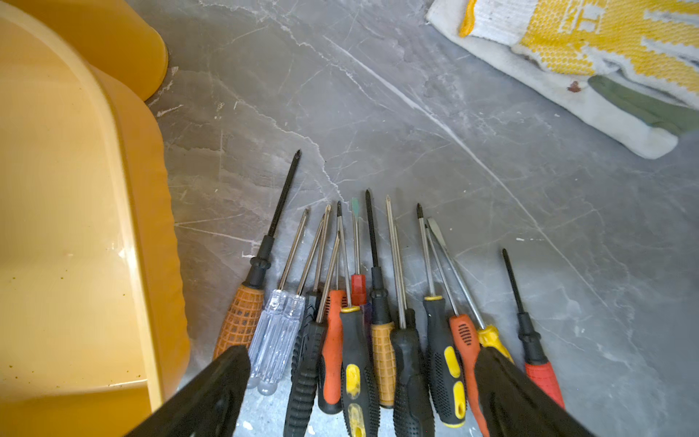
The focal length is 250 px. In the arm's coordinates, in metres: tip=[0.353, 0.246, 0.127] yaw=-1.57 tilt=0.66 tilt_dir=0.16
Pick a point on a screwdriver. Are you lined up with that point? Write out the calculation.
Screwdriver: at (239, 325)
Spot straight below the gripper: (371, 312)
Offset right in the picture: about -0.105 m
Offset up in the picture: about -0.010 m
Picture right, in the arm's axes = (cos(yaw), sin(yaw)) = (cos(-1.57), sin(-1.57)) = (0.001, -1.000)
Picture up, in the arm's axes = (-sin(yaw), cos(yaw)) = (1.000, 0.001)
Move = offset right * picture right + offset up * picture up = -0.105 * (0.001, -1.000) + (-0.010) * (1.000, 0.001) = (-0.010, 0.105) m
Target = tip + move = (0.353, 0.246) + (-0.010, 0.105) = (0.343, 0.351) m
Distance to move = sqrt((-0.010)^2 + 0.105^2) = 0.105 m
Lined up (within 0.02 m)? 0.105 >= 0.02, so no
